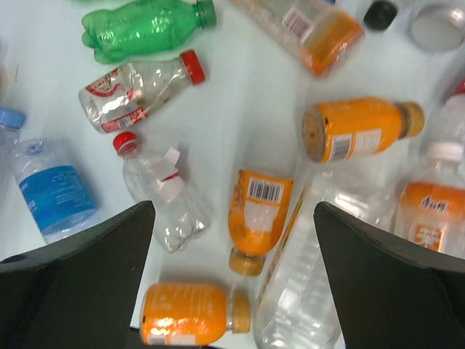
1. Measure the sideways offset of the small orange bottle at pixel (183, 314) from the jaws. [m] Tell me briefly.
Approximately 0.054 m left.
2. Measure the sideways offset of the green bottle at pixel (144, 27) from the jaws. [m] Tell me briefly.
Approximately 0.107 m left.
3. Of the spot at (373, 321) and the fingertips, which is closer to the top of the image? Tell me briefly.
The fingertips are nearer the top of the image than the spot at (373, 321).
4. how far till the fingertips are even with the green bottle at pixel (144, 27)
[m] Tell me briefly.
0.266 m forward.
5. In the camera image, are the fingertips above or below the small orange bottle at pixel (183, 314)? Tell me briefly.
The fingertips appear above the small orange bottle at pixel (183, 314) in the camera image.
